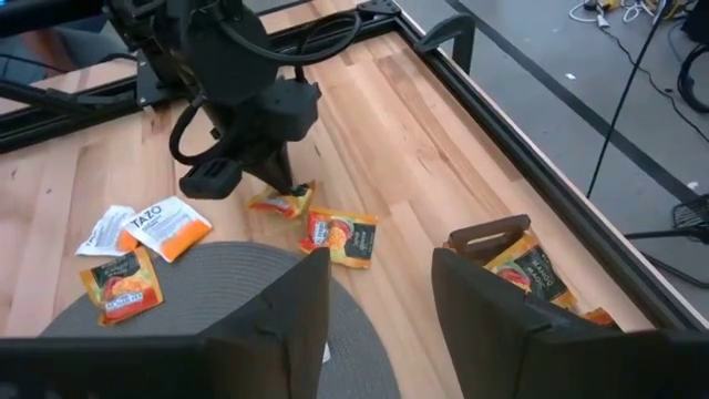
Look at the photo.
**Question:** Give me the direct distance from the point at (568, 58) to the point at (659, 118). Report lengths in m. Roughly is fine.
**Answer:** around 0.5 m

**Question:** Give me the direct distance from the point at (691, 192) to the point at (493, 29). Report lengths in m. Roughly is fine.
**Answer:** around 1.3 m

**Question:** Give me the direct distance from the point at (644, 70) to the point at (684, 263). Report lengths in m. Roughly is fine.
**Answer:** around 1.0 m

**Question:** From where the camera is, is the point at (644, 70) the more distant one compared to the point at (493, 29)? True or false?
**Answer:** false

**Question:** Distance of the point at (691, 192) from the lens? Report lengths in m. Roughly is fine.
**Answer:** around 1.3 m

